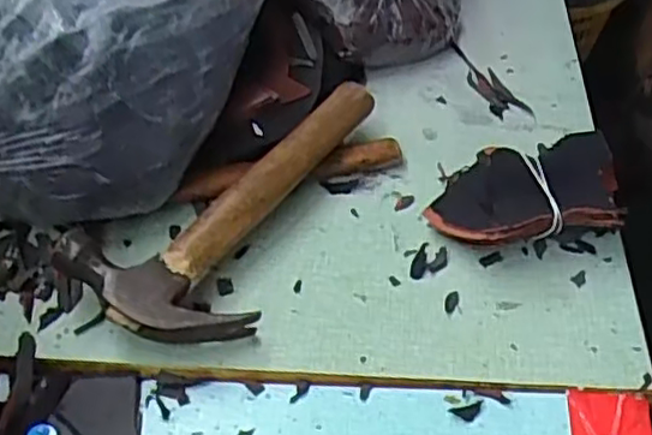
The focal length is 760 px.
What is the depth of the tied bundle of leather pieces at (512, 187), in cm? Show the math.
Edges: (423, 210), (617, 187)
Actual span parallel to the image plane ≈ 14.8 cm
Apparent span = √((617 - 423)² + (210 - 187)²) = 195 px
Distance from the camera = focal length × actual span / apparent span = 760 × 14.8 / 195 = 57.7 cm
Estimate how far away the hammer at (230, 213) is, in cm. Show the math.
Edges: (58, 270), (374, 97)
Actual span parallel to the image plane ≈ 25.9 cm
Apparent span = √((374 - 58)² + (270 - 97)²) = 360 px
Distance from the camera = focal length × actual span / apparent span = 760 × 25.9 / 360 = 54.7 cm
